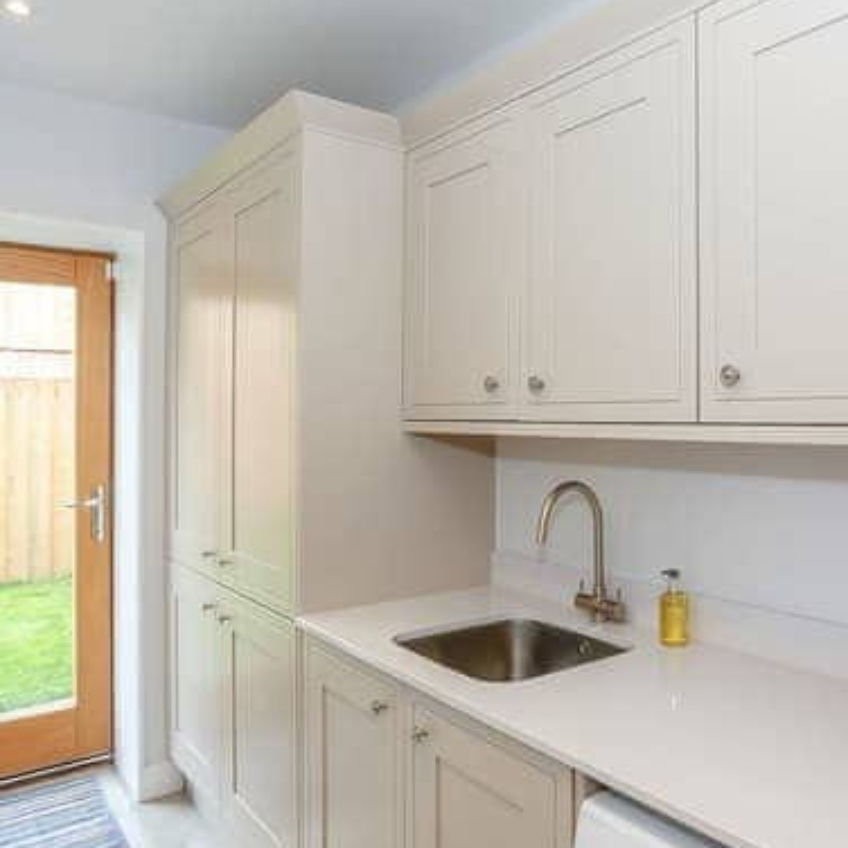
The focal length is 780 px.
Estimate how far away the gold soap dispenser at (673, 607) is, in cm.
176.6
